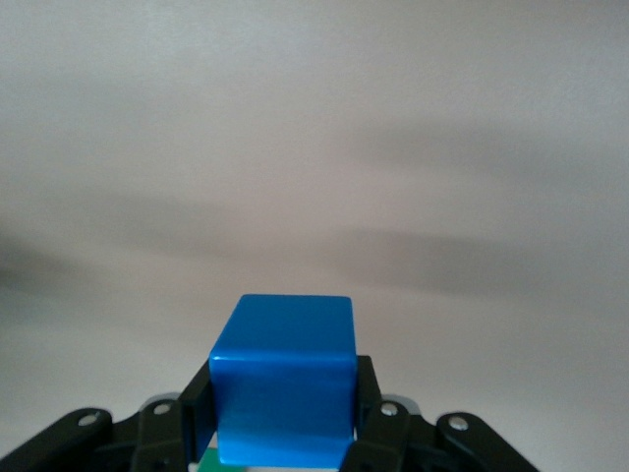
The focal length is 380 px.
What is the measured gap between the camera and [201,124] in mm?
319

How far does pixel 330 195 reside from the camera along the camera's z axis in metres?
0.33

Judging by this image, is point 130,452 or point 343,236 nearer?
point 130,452

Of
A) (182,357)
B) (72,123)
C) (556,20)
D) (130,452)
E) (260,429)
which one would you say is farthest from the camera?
(182,357)

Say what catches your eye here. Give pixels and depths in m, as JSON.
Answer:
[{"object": "blue block", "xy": [284, 380], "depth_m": 0.127}]

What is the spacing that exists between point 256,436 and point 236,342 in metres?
0.03

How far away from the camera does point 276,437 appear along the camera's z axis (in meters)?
0.13

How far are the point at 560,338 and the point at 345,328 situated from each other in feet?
1.04

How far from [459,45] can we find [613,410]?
1.289ft

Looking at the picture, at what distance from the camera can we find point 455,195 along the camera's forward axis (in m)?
0.32

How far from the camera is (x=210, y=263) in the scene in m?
0.37

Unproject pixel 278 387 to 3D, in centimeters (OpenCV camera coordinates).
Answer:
(-1.3, 5.1, 12.8)

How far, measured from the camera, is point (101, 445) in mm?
102

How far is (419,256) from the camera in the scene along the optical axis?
345mm

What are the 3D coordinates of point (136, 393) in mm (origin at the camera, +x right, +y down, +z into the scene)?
(-213, 184, 444)

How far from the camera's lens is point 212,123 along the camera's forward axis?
1.042 feet

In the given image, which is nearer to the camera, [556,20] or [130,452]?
[130,452]

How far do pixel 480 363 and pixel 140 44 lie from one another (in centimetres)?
42.3
